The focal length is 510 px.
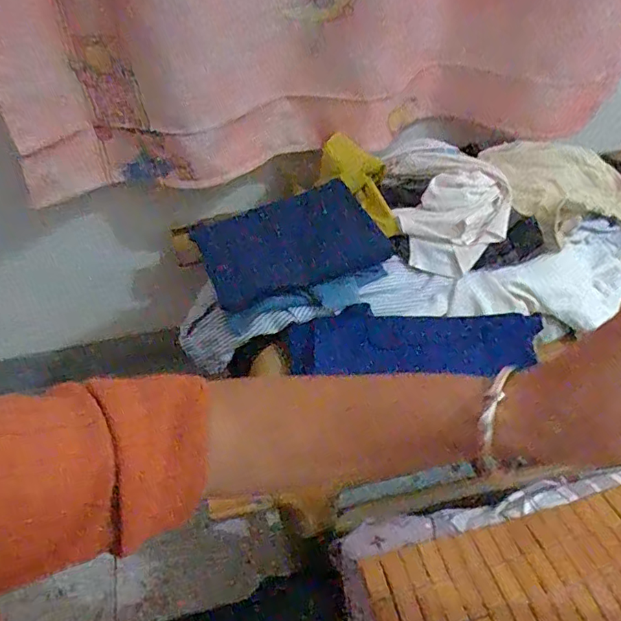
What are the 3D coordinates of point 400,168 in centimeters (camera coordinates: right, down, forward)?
(15.4, -24.1, 87.1)

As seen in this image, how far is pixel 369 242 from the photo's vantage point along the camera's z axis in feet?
2.390

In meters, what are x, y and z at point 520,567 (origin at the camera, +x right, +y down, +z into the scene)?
(0.218, 0.266, 0.531)

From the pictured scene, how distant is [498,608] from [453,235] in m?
0.470

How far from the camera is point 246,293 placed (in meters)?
0.707

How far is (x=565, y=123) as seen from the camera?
1013 millimetres

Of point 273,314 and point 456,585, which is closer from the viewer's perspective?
point 456,585

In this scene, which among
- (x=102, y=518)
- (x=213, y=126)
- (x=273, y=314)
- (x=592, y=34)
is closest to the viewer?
(x=102, y=518)

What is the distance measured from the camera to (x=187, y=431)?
0.925ft

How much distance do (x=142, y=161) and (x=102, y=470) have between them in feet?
2.062

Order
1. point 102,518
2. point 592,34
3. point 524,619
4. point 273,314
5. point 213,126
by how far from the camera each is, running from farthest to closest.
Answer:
point 592,34 > point 213,126 > point 273,314 > point 524,619 > point 102,518

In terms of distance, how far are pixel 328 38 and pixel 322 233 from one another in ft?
1.374

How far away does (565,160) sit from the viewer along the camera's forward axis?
0.832m

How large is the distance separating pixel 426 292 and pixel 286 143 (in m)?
0.472

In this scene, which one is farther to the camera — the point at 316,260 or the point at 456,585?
the point at 316,260

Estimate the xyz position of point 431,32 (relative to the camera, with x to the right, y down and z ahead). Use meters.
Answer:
(0.239, -0.548, 1.011)

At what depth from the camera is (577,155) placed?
842 mm

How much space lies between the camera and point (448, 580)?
20.48 inches

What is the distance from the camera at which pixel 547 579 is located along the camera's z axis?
0.524 meters

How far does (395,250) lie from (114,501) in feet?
1.839

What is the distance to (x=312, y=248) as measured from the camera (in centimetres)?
69.9

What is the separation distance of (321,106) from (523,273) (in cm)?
51.2

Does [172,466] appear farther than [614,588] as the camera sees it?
No
